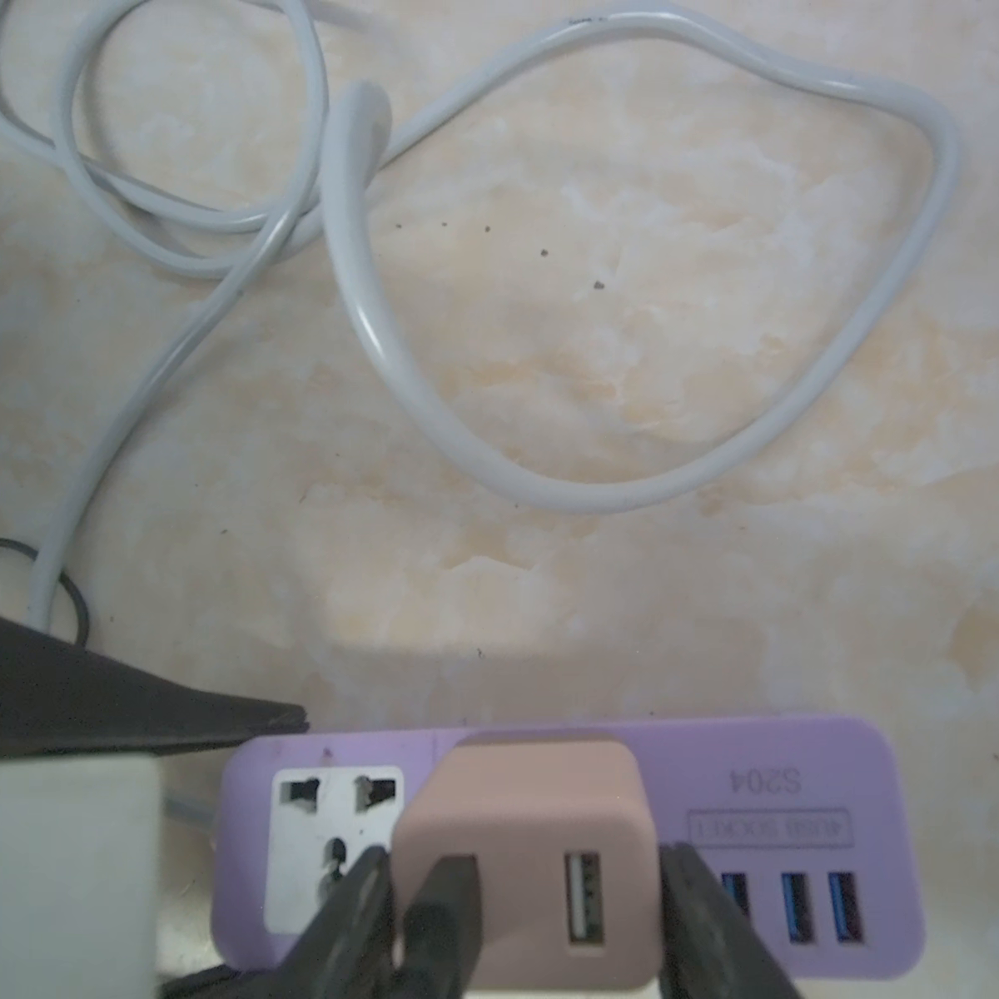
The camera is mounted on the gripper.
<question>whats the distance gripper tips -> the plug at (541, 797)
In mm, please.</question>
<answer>It's 17 millimeters.</answer>
